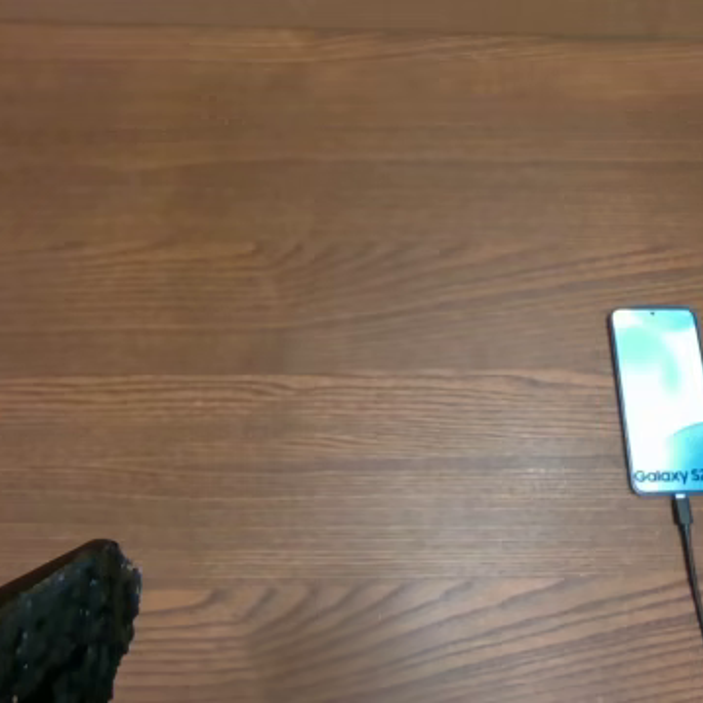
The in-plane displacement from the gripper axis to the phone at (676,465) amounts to 0.185 metres right and 0.228 metres down.
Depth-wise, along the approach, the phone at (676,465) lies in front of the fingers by 0.339 metres.
